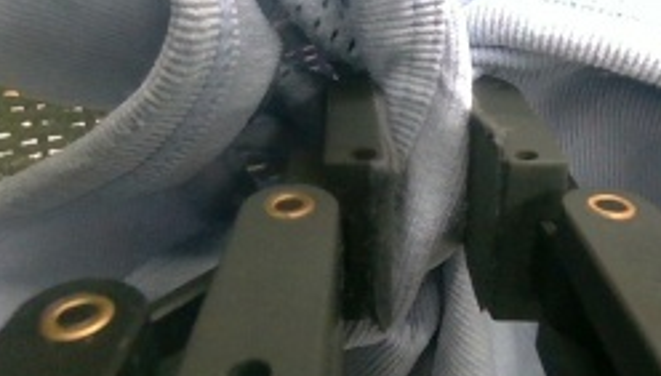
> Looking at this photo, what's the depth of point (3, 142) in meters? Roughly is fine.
0.32 m
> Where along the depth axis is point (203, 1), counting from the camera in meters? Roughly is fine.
0.09 m
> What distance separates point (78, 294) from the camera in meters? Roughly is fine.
0.07 m
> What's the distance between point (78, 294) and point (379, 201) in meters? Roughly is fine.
0.04 m
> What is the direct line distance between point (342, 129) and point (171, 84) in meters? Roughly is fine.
0.03 m
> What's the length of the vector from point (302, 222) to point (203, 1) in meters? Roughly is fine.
0.04 m
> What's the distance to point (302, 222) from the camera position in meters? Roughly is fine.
0.08 m
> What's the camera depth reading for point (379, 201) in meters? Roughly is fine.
0.08 m
